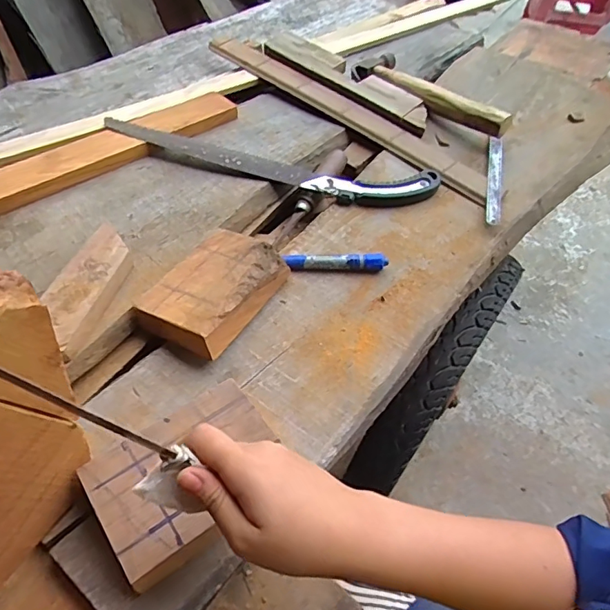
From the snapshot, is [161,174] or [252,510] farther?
[161,174]

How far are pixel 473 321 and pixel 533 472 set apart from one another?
649 millimetres

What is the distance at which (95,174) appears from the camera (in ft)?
2.295

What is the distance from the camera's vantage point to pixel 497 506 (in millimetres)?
1126

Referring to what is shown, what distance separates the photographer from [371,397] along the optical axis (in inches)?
20.29

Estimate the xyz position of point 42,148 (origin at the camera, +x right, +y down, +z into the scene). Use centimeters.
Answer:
(-36.9, -22.0, 69.3)

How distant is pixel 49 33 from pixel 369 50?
2.791 ft

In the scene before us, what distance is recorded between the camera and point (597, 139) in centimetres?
80.5

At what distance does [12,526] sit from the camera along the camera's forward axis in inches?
14.99

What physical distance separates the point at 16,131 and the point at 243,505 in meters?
0.743

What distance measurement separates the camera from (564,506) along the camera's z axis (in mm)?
1113

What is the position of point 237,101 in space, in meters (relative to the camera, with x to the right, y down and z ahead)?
(-0.118, -0.354, 0.854)

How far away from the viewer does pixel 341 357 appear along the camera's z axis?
1.788 feet

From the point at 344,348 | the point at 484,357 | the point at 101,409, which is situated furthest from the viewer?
the point at 484,357

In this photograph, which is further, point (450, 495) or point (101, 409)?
point (450, 495)

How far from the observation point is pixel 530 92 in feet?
2.870

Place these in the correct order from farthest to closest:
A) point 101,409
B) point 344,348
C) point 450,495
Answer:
1. point 450,495
2. point 344,348
3. point 101,409

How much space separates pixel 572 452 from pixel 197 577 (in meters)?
1.090

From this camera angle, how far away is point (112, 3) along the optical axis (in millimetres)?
1273

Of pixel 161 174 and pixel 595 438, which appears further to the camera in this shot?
pixel 595 438

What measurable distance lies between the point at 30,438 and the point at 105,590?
143mm

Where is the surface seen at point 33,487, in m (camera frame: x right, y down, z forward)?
(-0.212, 0.142, 0.384)

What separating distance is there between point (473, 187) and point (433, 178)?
63 mm
